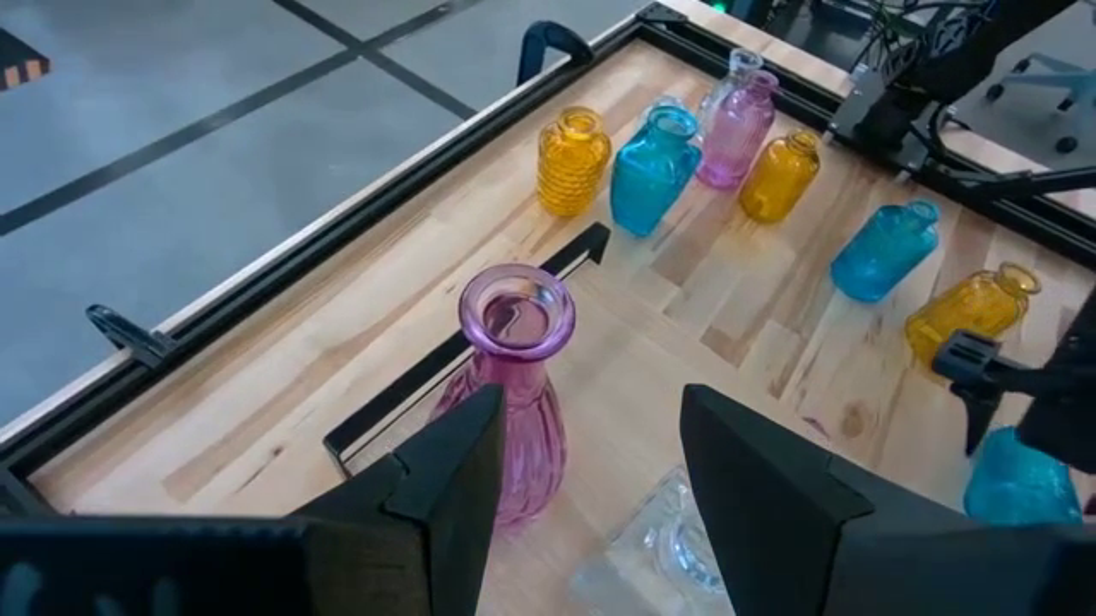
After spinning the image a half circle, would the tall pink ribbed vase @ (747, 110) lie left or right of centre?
left
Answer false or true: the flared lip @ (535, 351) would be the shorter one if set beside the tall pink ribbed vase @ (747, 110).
true
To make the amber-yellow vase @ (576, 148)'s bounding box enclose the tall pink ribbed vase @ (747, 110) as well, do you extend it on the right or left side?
right
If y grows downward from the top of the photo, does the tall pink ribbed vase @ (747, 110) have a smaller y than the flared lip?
yes
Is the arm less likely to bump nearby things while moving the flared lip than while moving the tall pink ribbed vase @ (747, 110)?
yes
